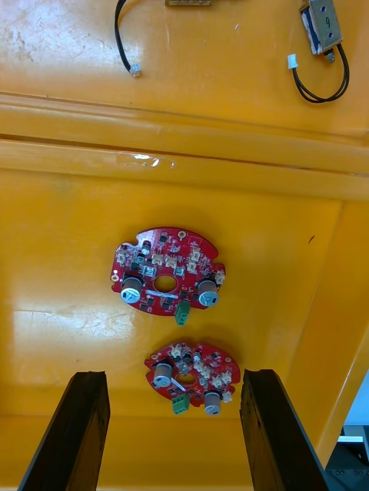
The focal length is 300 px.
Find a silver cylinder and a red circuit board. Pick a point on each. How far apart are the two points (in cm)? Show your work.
Silver cylinder: pixel (211, 401), depth ≈ 29.6 cm
Red circuit board: pixel (177, 253), depth ≈ 23.9 cm
Difference across the image ≈ 15.3 cm
Depth difference = 29.6 - 23.9 = 5.7 cm
Distance = sqrt(difference across the image^2 + depth difference^2) = sqrt(15.3^2 + 5.7^2) = 16.3 cm
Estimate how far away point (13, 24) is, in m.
0.189
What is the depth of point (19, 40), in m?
0.192
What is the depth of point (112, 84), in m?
0.204
